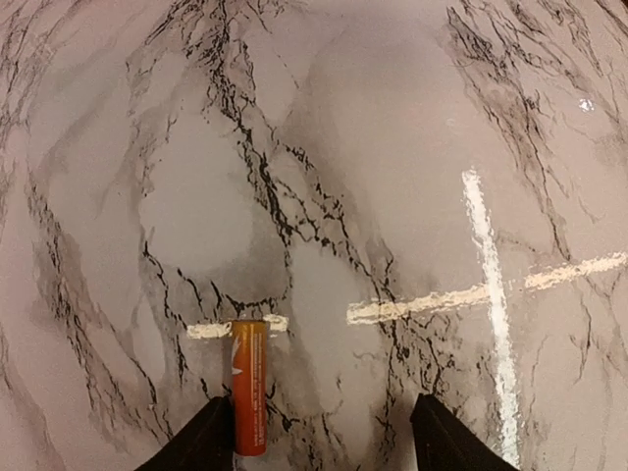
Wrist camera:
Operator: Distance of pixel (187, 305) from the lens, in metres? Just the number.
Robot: 0.104
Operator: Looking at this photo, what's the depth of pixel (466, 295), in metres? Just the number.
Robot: 0.104
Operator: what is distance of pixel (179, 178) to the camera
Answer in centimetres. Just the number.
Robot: 11.3
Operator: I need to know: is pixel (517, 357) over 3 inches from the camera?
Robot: yes
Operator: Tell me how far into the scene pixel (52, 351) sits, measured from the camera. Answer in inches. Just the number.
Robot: 3.9
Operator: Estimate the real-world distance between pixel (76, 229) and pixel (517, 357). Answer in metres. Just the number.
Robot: 0.176
